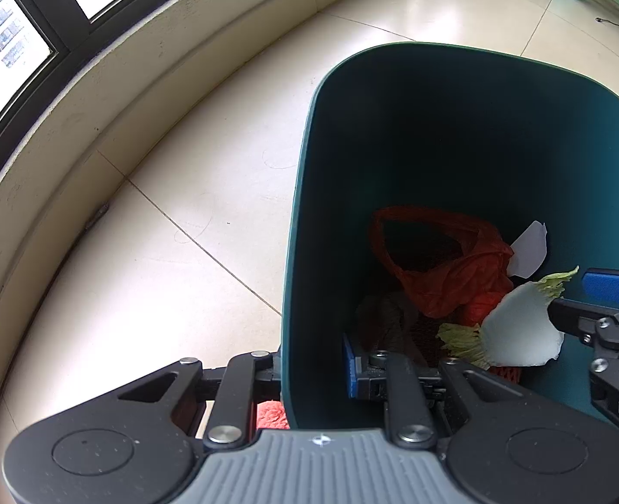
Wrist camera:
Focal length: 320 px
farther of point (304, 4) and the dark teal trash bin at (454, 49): point (304, 4)
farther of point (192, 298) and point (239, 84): point (239, 84)
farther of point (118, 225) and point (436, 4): point (436, 4)
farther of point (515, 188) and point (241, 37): point (241, 37)
